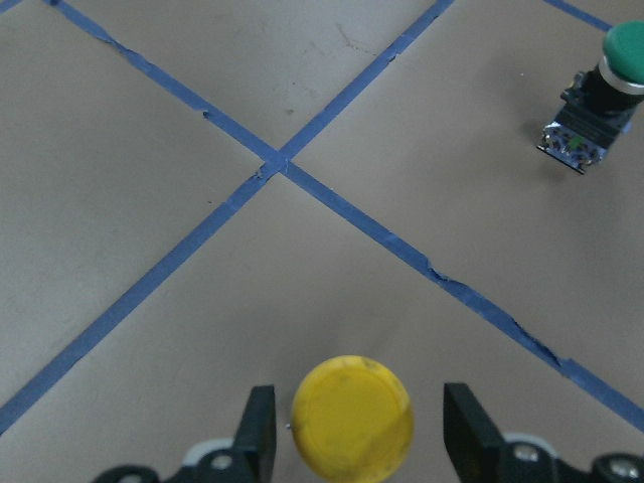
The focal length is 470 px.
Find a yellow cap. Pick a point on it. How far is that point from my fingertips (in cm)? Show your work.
Where the fingertips would meet: at (358, 410), depth ≈ 16.0 cm
Yellow cap: at (352, 423), depth ≈ 14.4 cm
Forward = object depth - fingertip depth = 14.4 - 16.0 = -1.6 cm
Right of the fingertips ≈ -0.3 cm
Down from the fingertips ≈ -0.2 cm
Distance = √(forward² + right² + down²) = √((-1.6)² + (-0.3)² + (-0.2)²) = 1.6 cm
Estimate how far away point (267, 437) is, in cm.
13.1
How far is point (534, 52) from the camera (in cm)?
32.2
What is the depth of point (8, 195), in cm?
26.7
